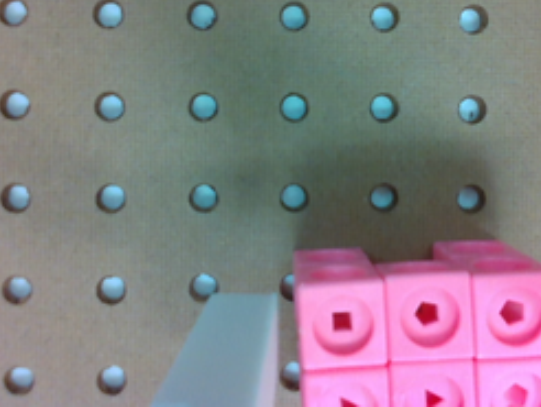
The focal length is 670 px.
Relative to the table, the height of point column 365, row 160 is 0.0 inches.
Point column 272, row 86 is 0.0 inches above the table.
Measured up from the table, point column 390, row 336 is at 1.6 inches.
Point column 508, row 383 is 1.5 inches above the table.
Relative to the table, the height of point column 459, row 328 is 1.6 inches.
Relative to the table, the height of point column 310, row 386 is 1.5 inches.
